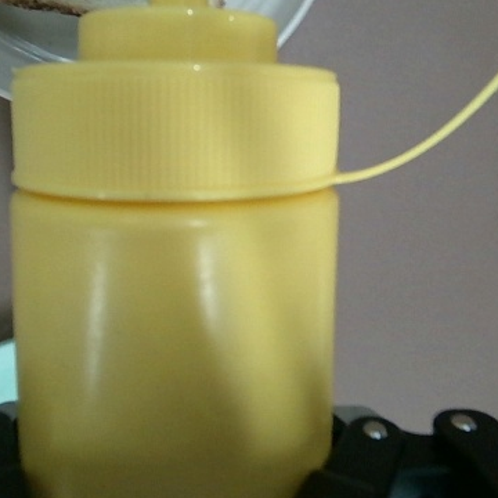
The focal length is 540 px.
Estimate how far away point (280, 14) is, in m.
0.240
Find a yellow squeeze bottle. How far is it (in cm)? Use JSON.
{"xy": [174, 209], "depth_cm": 6.9}
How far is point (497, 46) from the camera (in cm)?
28.5
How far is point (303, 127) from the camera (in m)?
0.075
